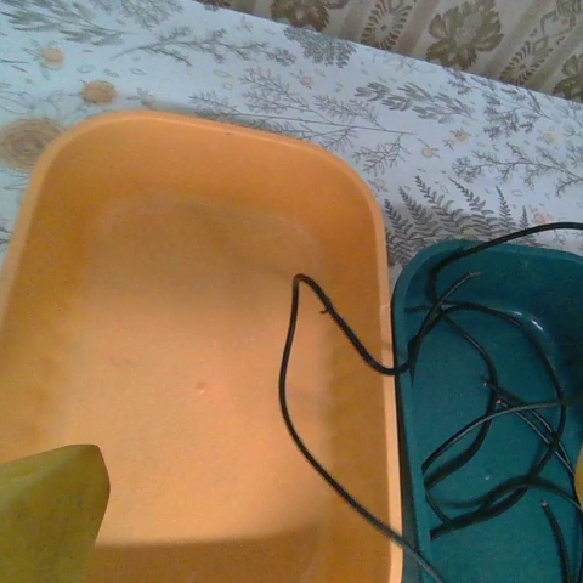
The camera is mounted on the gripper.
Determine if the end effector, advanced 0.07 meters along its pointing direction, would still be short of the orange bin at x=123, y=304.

yes

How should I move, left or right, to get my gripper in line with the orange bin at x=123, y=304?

Hmm, left.

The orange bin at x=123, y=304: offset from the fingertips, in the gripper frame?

Go 0.114 meters left, 0.043 meters down and 0.153 meters forward.

